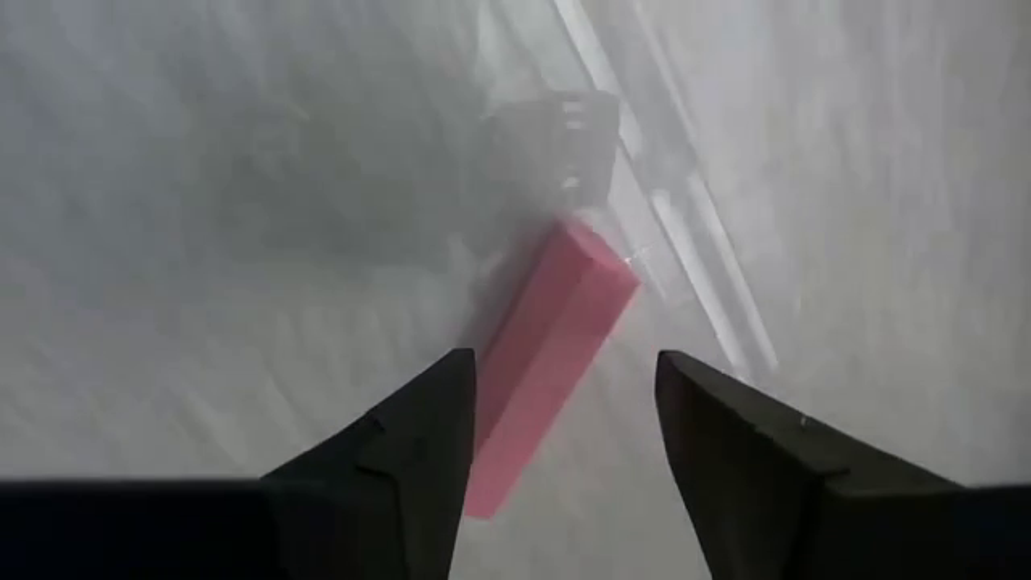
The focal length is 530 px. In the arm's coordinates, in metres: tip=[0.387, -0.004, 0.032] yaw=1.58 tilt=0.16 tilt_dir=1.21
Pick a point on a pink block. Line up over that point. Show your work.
Pink block: at (571, 303)
Where the gripper would land: (549, 344)
Offset right in the picture ≈ 0.005 m
Offset up in the picture ≈ 0.011 m
Picture right, in the arm's axes = (cos(yaw), sin(yaw)) = (cos(1.58), sin(1.58)) = (-0.009, 1.000)
Picture up, in the arm's axes = (-sin(yaw), cos(yaw)) = (-1.000, -0.009)
Move = offset right × picture right + offset up × picture up = 0.005 × (-0.009, 1.000) + 0.011 × (-1.000, -0.009) = (-0.011, 0.005) m
Goal = tip + move = (0.387, -0.004) + (-0.011, 0.005) = (0.376, 0.001) m
Distance to move = √((-0.011)² + 0.005²) = 0.012 m
Lined up before the move (within 0.02 m)? 0.012 < 0.02, so yes
